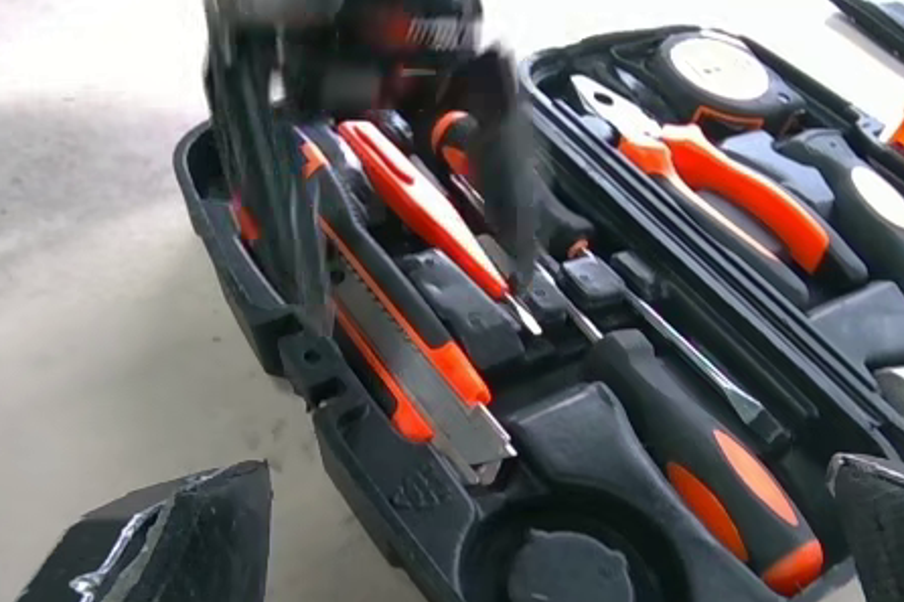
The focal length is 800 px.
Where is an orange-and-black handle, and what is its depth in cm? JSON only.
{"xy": [714, 471], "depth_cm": 22.5}
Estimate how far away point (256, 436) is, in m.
0.24
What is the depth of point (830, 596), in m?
0.23
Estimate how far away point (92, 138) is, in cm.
32.0
